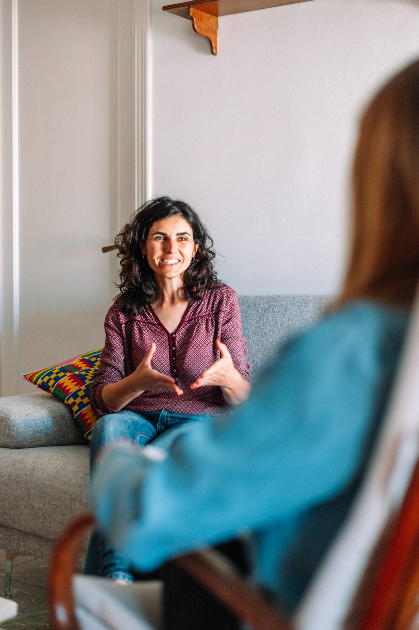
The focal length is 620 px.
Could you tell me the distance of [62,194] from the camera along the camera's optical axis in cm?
309

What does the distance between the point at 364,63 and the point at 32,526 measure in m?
1.93

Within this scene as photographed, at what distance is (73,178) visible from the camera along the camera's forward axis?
304 cm

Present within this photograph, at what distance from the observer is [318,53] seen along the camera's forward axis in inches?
90.7

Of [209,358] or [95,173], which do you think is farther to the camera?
[95,173]

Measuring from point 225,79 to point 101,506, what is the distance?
2175 millimetres

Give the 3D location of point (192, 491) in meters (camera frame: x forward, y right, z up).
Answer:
(0.60, -0.02, -0.17)

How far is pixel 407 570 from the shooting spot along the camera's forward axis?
0.61 m

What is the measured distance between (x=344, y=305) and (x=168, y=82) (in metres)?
2.26

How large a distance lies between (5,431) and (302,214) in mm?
1333

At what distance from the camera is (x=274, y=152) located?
7.93 ft

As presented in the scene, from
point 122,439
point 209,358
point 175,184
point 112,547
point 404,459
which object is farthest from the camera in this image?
point 175,184

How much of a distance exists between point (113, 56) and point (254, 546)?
2629 millimetres

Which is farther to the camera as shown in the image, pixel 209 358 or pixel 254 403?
pixel 209 358

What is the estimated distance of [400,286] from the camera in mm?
674

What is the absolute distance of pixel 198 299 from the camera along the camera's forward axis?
2057 mm

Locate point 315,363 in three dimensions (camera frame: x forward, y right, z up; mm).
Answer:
(583, 101, -46)

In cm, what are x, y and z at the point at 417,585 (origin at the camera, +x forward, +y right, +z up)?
(62, 21, -27)

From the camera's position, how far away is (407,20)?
2146 mm

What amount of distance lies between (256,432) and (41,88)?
9.71ft

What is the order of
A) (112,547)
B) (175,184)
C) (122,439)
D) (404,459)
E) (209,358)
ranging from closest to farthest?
1. (404,459)
2. (112,547)
3. (122,439)
4. (209,358)
5. (175,184)

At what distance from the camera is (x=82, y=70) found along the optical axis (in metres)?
2.95

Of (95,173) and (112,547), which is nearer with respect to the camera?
(112,547)
